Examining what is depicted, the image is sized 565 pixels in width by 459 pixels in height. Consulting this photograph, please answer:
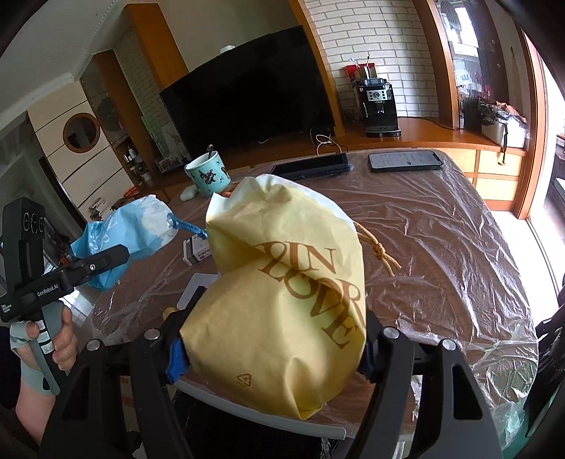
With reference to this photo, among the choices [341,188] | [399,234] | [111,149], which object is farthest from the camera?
[111,149]

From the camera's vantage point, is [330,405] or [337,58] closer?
[330,405]

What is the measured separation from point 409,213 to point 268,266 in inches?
9.61

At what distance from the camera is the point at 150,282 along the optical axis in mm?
320

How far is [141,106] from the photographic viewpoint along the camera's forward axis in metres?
1.820

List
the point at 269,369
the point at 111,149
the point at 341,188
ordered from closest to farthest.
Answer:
1. the point at 269,369
2. the point at 341,188
3. the point at 111,149

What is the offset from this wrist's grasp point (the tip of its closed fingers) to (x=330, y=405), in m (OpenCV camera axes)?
(0.045, 0.095, 0.001)

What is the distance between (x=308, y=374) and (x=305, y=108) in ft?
4.774

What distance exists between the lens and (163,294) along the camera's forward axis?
0.289 meters

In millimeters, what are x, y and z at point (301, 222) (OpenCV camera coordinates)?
(13, -7, 97)

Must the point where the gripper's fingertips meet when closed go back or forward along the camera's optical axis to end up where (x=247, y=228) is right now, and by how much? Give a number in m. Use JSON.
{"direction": "back", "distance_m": 0.030}

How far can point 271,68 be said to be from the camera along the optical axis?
3.446ft

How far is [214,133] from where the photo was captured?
4.948 feet

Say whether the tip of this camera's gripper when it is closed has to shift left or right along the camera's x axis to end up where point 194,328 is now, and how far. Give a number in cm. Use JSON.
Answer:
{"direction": "left", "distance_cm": 3.1}

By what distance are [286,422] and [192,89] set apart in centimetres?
176.4

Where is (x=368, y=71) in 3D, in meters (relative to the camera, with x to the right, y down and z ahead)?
(0.624, -1.085, 1.003)

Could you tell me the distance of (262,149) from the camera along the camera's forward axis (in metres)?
1.512

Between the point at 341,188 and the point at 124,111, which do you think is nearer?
the point at 341,188

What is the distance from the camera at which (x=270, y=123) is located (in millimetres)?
1363

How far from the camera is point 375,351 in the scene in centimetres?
6.7

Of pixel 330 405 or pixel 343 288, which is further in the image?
pixel 330 405

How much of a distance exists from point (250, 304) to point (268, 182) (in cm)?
7.0

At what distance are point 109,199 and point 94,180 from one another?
33.1 centimetres

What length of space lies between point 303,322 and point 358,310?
2.1cm

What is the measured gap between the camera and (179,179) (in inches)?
70.62

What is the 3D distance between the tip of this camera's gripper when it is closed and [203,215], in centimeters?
33.1

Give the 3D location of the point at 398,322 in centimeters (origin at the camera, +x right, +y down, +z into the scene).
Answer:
(11.2, 7.5, 16.0)
